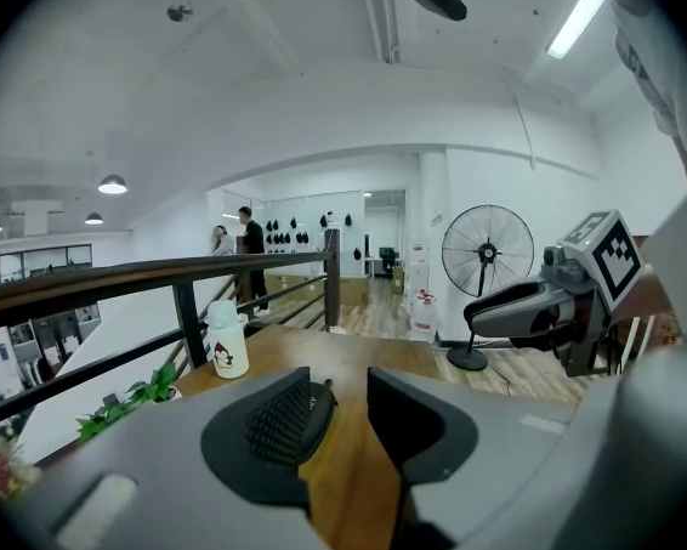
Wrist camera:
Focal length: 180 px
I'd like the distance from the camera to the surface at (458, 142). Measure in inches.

57.5

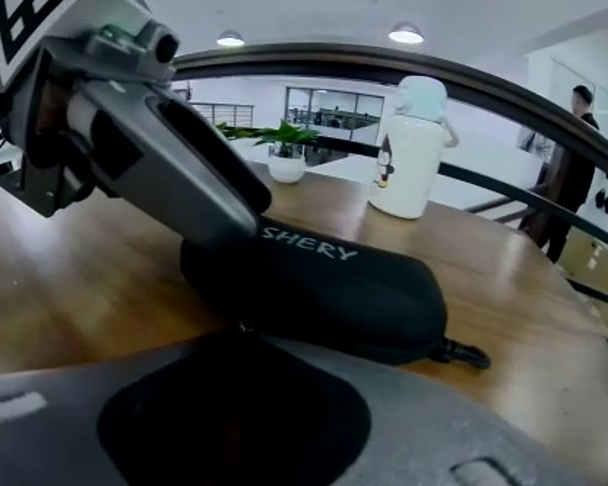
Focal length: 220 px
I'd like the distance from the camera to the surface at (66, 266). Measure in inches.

4.5

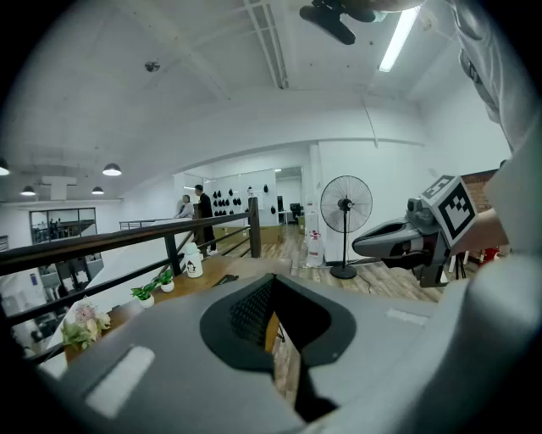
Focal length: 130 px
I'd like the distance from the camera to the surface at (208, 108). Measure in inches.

86.4

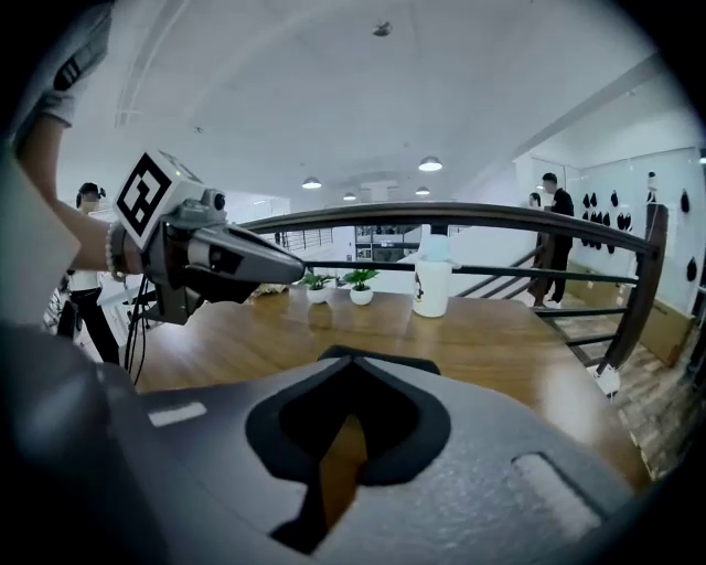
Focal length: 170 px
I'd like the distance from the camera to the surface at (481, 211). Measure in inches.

17.9

